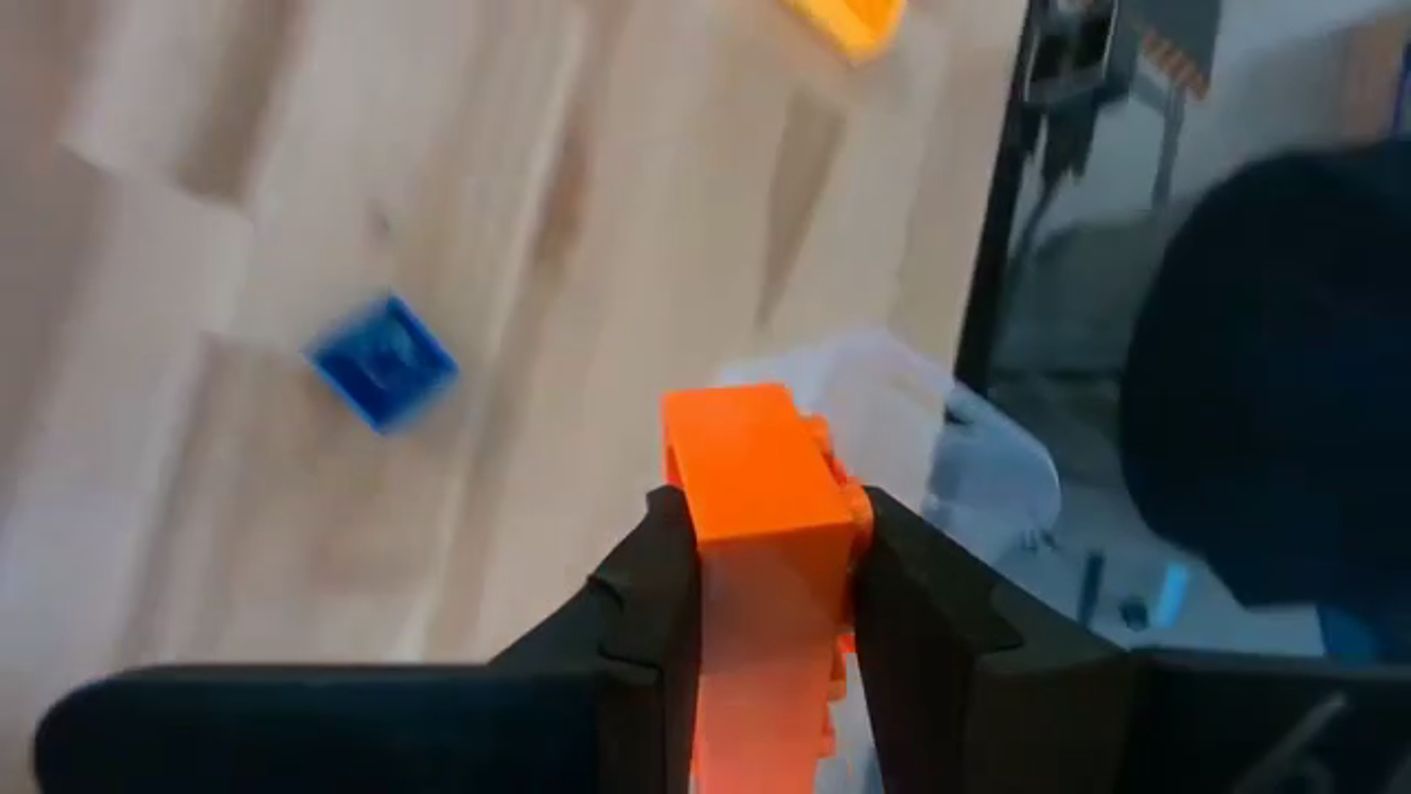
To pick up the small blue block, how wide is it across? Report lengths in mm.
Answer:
Roughly 33 mm
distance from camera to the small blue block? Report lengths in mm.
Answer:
Roughly 227 mm
